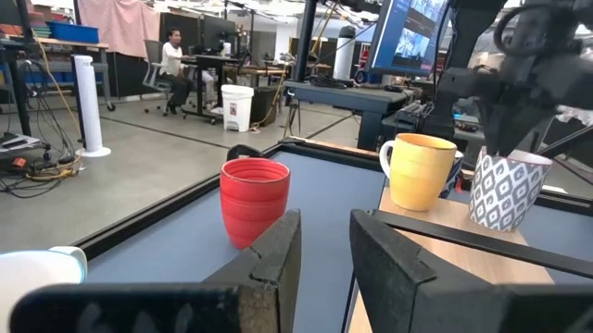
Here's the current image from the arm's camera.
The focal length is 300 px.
### Which direction, left or right, aligns the end effector with the red mug at pixel (254, 186)?
left

### The distance from the gripper fingertips to the grey-patterned mug at pixel (510, 177) is what in inches? Number only.
15.2

### Could you tell me how far to the left or right the yellow mug at pixel (422, 154) is from the fingers in inches?
right by 6.3

### How much more must the gripper move forward for its fingers to be level with the red mug at pixel (254, 186) in inches? Number only.
9.0

### how far is the yellow mug at pixel (422, 154) in front of gripper along the direction its pointing
Measure in inches. Number only.
11.9

